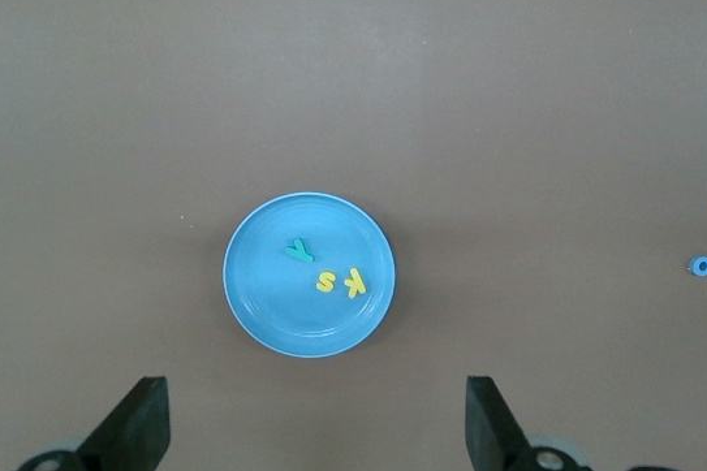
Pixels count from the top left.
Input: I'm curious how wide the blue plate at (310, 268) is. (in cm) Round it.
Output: 20
